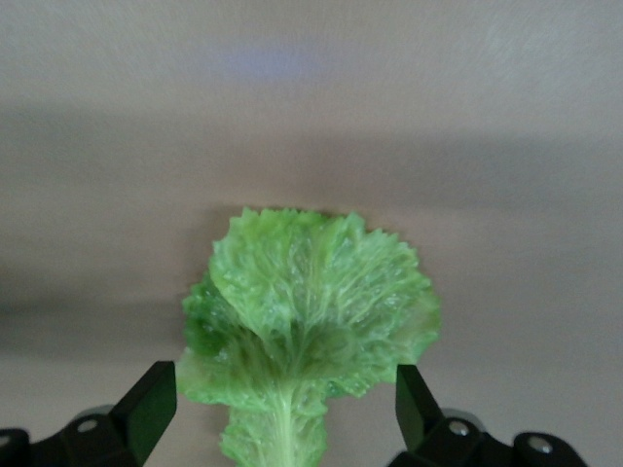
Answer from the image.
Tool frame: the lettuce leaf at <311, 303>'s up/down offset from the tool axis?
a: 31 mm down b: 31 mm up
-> b
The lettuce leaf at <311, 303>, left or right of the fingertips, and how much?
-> 10 mm right.
